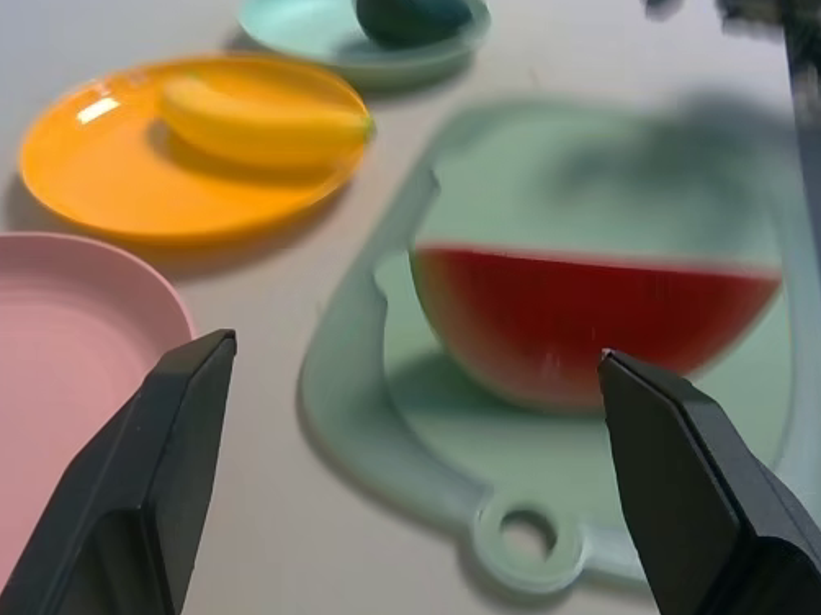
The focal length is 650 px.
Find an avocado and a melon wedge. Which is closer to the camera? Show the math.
Avocado: at (404, 8), depth ≈ 45.3 cm
Melon wedge: at (529, 323), depth ≈ 22.2 cm
Compare the depths: 22.2 < 45.3
Answer: melon wedge
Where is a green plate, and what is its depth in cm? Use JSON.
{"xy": [300, 17], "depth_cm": 52.3}
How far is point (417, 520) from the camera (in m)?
0.217
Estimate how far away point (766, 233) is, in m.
0.327
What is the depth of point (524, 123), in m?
0.405
